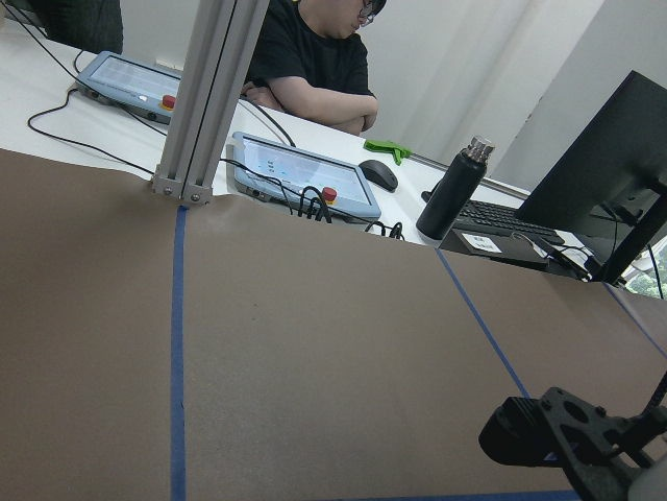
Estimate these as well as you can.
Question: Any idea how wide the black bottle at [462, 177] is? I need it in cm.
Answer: 6.6 cm or so.

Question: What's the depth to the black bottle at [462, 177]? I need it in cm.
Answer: 98.1 cm, roughly.

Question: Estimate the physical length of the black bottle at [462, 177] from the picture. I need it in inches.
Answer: My estimate is 9.1 in.

